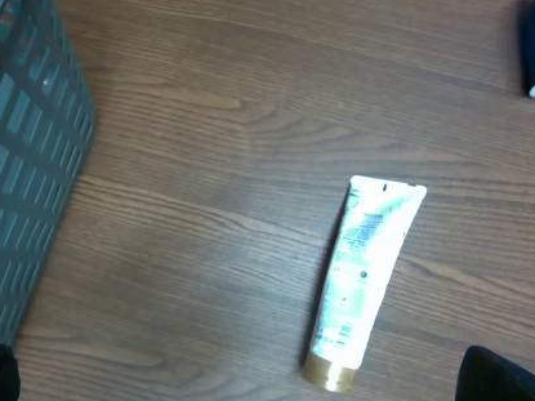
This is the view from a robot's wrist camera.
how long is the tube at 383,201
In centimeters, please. 21.7 centimeters
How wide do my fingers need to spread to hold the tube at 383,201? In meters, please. 0.056 meters
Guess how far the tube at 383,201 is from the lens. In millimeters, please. 424 millimeters
